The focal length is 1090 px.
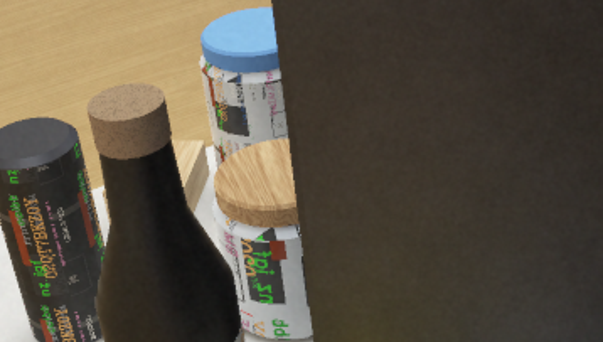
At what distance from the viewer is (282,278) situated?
2.031 ft

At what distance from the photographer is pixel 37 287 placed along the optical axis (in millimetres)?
638

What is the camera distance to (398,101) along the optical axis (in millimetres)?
416

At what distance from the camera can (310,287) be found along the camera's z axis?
0.478 meters

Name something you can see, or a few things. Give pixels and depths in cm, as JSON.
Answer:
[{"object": "can", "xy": [48, 226], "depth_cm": 61.5}, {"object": "bottle", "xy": [174, 336], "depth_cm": 45.5}]

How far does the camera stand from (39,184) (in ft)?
1.970

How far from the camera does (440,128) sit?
1.377 ft
